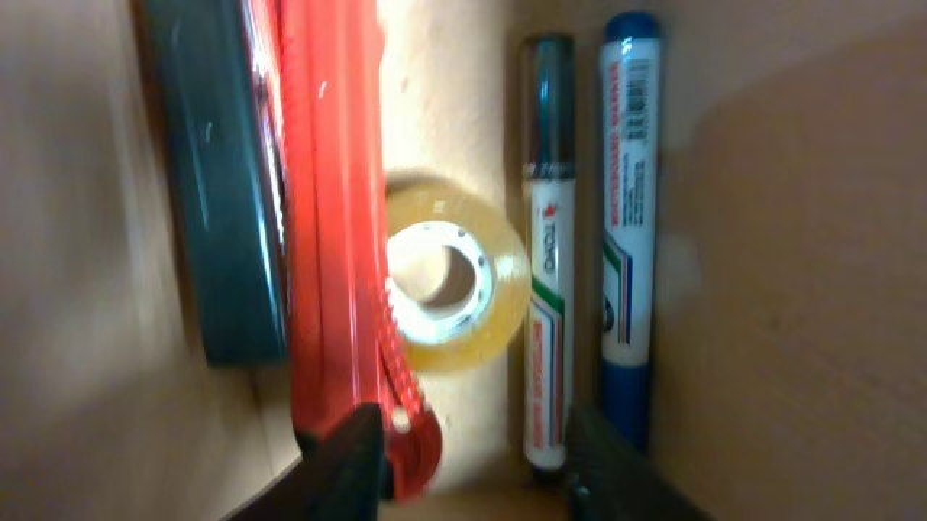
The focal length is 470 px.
In a Cartesian frame with y pointing up over the image, would subtracting the y of the yellow tape roll located at x=458, y=335 from the y of the blue-capped whiteboard marker located at x=629, y=57 give a positive or negative number?
=> positive
To swap the yellow tape roll located at x=458, y=335 and the blue-capped whiteboard marker located at x=629, y=57, which way should someone at the camera slide the blue-capped whiteboard marker located at x=629, y=57, right or left?
=> left
Which piece, right or left, would the yellow tape roll located at x=458, y=335 land in if the picture were sliced top to bottom at a point between the yellow tape roll located at x=458, y=335 and the blue-capped whiteboard marker located at x=629, y=57?
=> left
If you cropped rows off the bottom of the photo one at a time, which of the blue-capped whiteboard marker located at x=629, y=57 or the yellow tape roll located at x=458, y=335 would disappear first?
=> the yellow tape roll
